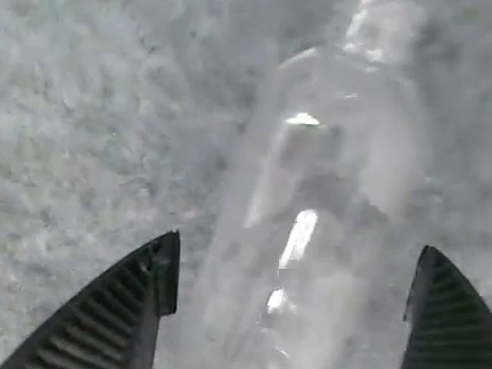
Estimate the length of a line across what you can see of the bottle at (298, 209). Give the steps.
Actual span ≈ 5.3 cm
Opposite edges: (229, 183), (383, 241)
Span in pixels = √((383 - 229)² + (241 - 183)²) = 165 px
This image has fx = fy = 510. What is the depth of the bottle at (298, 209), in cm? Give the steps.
Depth = focal length · actual span / span in pixels = 510 · 5.3 / 165 = 16.4 cm
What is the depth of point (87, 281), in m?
0.166
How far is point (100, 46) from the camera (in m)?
0.144
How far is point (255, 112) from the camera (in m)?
0.150
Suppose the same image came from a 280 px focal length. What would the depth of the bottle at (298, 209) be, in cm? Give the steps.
Depth = focal length · actual span / span in pixels = 280 · 5.3 / 165 = 9.0 cm
